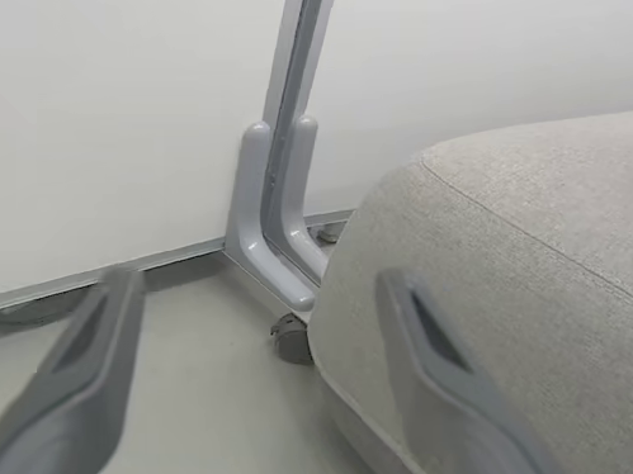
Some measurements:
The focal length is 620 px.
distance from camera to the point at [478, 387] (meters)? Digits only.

0.080

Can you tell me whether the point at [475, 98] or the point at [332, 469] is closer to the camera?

point at [332, 469]

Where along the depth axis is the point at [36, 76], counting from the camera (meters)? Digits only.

0.543

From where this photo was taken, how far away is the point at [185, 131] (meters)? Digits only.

0.689

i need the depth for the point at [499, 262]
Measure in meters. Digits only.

0.442

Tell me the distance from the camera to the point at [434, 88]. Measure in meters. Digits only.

0.947

